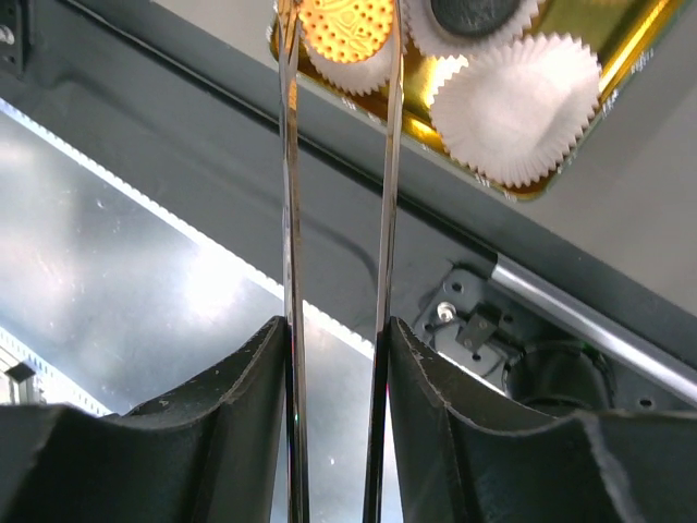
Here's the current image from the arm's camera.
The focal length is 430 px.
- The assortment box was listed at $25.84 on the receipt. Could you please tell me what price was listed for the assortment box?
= $25.84
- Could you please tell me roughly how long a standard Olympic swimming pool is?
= A standard Olympic swimming pool is 50 metres long.
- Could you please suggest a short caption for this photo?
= Gripper reaching over a tray of treats
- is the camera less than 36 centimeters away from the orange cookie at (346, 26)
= Yep.
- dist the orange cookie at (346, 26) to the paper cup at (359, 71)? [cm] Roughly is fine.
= 9
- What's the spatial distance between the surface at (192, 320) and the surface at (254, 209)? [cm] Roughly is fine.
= 16
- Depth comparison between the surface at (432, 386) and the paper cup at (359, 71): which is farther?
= paper cup at (359, 71)
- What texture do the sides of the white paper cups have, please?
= Pleated, with fluted ridges
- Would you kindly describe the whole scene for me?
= Two long, shiny metal fingers on a dark gripper extend over a shallow gold tray at the top of the view. The tray holds white paper cups, along with an orange cookie and a dark round one. Below it are dark grey surfaces, a bright metallic panel and some black mechanical parts.
